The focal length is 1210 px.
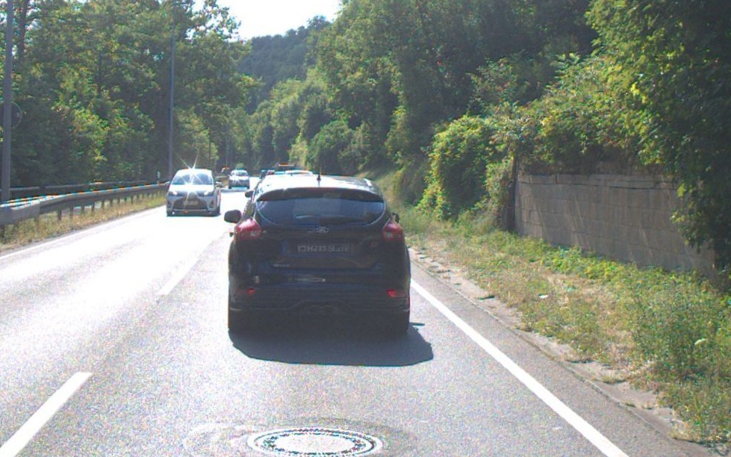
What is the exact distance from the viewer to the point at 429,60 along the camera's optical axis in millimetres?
51199

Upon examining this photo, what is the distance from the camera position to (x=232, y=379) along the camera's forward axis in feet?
29.5

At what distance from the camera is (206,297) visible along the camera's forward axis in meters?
14.8

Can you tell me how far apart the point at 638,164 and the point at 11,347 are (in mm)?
8961

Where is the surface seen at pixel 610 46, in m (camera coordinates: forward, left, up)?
(13.45, -2.72, 1.93)

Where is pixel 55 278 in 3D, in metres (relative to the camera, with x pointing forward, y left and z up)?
(17.09, 4.42, -0.67)

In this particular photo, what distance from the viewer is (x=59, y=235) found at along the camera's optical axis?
27.8m

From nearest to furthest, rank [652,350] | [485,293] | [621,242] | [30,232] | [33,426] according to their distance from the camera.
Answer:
[33,426] → [652,350] → [485,293] → [621,242] → [30,232]

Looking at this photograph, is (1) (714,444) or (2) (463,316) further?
(2) (463,316)

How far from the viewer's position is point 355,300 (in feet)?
36.1

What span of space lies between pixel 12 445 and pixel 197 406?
1.47 meters

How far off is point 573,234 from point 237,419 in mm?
14683

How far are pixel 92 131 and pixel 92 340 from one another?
45.7 meters

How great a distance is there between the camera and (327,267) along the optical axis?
436 inches

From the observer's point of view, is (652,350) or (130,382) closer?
(130,382)

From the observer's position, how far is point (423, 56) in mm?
49139

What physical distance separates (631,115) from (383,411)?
24.5ft

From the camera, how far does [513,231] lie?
26.5 m

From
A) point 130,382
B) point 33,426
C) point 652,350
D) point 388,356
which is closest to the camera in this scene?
point 33,426

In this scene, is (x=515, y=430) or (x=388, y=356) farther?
(x=388, y=356)

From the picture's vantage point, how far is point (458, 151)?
31927 millimetres

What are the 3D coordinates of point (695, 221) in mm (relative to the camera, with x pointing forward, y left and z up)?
(13238, -3574, 78)

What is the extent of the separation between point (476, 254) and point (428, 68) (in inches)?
1160
